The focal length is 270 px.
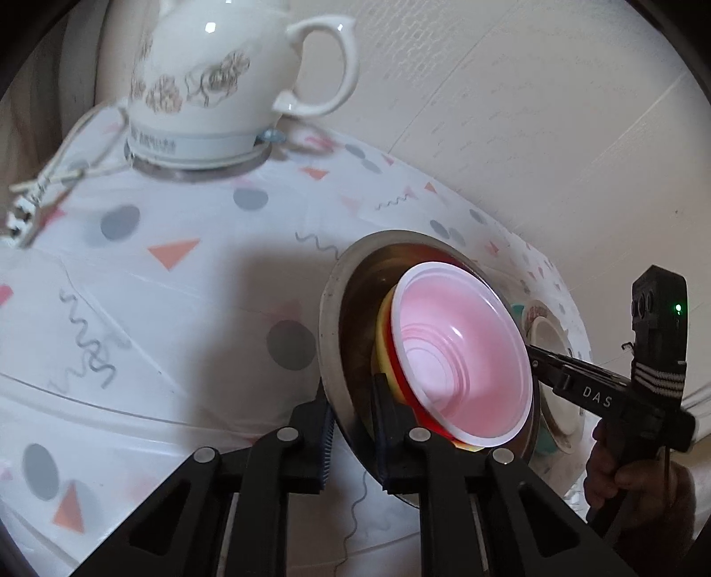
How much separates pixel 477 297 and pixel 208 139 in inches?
8.91

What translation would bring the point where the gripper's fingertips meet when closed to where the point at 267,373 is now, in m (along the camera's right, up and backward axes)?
(-0.047, -0.001, -0.014)

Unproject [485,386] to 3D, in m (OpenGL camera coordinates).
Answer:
(0.092, -0.053, -0.168)

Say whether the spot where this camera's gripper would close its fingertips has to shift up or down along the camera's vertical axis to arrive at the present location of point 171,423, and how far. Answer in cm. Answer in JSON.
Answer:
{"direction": "down", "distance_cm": 2.2}

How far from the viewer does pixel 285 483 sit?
0.208 ft

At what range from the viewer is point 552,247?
0.63m

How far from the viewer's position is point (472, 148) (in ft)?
1.18

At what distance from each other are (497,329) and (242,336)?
16.5 centimetres

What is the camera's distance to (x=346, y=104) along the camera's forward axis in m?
0.29

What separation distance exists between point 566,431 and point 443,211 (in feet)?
1.06

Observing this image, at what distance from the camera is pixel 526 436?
0.14 metres

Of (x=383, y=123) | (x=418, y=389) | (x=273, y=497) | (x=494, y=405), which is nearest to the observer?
(x=273, y=497)

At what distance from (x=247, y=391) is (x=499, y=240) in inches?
17.89

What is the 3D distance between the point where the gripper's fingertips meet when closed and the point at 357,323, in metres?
0.03

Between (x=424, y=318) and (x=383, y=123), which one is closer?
(x=424, y=318)

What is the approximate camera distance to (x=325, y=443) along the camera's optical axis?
0.08 m

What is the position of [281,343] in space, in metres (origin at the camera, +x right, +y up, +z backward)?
(-0.042, -0.020, -0.157)

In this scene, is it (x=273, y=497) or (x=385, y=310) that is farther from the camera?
(x=385, y=310)

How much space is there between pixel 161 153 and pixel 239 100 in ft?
0.24

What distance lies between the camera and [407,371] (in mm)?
112

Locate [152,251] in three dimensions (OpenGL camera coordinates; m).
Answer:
(-0.126, 0.037, -0.136)

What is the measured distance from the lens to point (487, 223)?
0.43m

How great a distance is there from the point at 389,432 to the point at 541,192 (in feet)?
2.00

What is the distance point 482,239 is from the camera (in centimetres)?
37.9

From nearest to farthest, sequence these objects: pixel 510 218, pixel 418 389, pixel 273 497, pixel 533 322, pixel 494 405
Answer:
pixel 273 497 → pixel 418 389 → pixel 494 405 → pixel 533 322 → pixel 510 218

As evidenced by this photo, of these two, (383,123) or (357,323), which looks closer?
(357,323)

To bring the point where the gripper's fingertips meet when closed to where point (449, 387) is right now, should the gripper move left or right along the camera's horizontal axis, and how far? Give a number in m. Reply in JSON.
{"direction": "right", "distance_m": 0.067}
